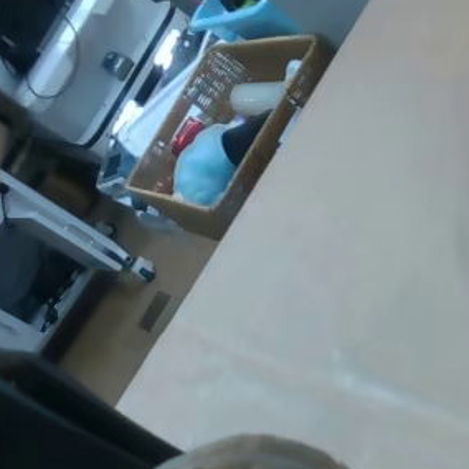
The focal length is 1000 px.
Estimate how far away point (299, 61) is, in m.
1.166
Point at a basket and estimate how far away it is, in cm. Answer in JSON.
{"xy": [240, 61], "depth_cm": 138.3}
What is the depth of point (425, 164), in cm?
61.5
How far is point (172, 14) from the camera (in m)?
2.689
